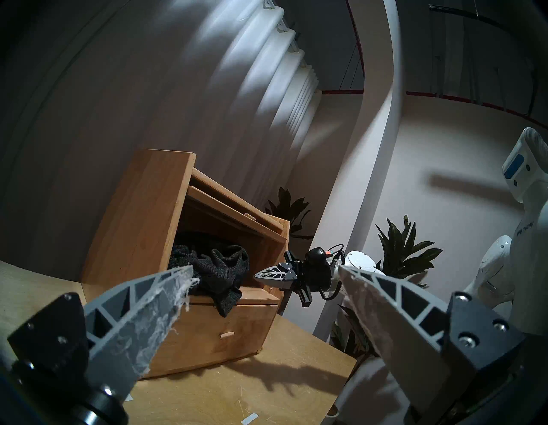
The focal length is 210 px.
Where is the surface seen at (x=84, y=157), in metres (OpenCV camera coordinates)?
(-0.799, -0.232, 0.775)

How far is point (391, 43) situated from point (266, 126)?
1068 millimetres

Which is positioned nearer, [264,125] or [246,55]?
[246,55]

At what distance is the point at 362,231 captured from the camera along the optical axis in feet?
4.826

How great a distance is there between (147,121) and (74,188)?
47.0cm

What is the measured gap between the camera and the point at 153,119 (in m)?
1.002

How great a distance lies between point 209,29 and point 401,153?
70.96 inches

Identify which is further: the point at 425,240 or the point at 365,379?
the point at 425,240

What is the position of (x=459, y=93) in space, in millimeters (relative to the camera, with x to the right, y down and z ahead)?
(2184, -1358, 1893)

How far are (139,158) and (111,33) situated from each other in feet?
2.609

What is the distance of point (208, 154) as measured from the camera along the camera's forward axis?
133.6 centimetres

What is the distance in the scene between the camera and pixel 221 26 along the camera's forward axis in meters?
1.151

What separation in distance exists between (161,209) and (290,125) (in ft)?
6.045

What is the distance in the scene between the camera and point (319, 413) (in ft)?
1.236

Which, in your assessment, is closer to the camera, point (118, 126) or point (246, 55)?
point (118, 126)

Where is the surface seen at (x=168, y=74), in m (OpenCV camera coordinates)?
(-0.536, -0.723, 0.991)

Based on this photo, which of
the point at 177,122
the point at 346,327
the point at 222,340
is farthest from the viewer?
the point at 346,327

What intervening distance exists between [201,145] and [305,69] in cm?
144.9

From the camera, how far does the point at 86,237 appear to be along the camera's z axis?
2.748 feet

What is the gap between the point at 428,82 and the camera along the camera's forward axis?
2168mm

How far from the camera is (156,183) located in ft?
1.300

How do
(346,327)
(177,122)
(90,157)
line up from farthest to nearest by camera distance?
1. (346,327)
2. (177,122)
3. (90,157)

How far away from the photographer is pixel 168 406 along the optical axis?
0.845 feet
